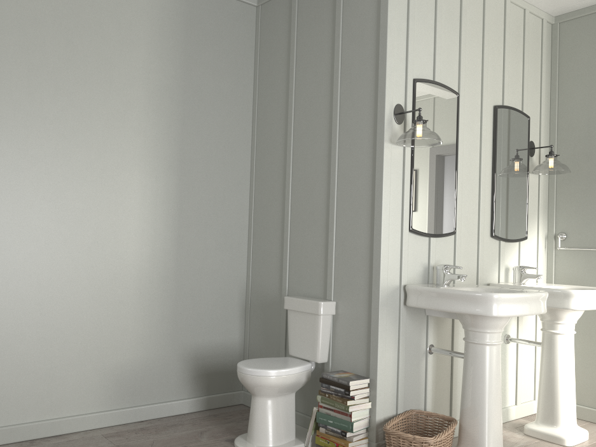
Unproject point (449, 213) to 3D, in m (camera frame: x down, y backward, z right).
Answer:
(-0.06, -3.32, 0.87)

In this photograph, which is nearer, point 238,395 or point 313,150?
point 313,150

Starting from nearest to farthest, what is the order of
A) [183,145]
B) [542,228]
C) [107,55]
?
1. [107,55]
2. [183,145]
3. [542,228]

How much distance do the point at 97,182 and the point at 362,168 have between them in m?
1.50

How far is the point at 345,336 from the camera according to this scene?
3115 millimetres

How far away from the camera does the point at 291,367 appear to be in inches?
118

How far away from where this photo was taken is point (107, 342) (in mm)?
3170

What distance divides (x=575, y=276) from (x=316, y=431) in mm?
2158

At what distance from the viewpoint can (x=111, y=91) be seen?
3207mm

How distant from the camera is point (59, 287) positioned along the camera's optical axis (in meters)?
3.00

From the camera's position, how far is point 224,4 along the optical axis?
373 centimetres

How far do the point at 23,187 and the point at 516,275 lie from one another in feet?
9.83

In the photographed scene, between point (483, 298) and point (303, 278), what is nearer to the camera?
point (483, 298)

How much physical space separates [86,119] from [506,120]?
2610 mm

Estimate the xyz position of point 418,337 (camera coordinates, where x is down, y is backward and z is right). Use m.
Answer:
(0.63, -3.15, 0.66)

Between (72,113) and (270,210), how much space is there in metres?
1.35

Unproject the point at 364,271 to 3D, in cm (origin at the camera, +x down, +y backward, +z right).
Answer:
(26, -303, 35)

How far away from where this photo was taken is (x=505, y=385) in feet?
12.2

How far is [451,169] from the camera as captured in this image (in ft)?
10.9

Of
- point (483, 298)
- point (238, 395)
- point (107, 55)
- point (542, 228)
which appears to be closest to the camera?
point (483, 298)

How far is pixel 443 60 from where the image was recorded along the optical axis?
3325 millimetres

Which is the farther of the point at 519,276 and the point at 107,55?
the point at 519,276

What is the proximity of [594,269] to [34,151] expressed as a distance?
3.57 metres
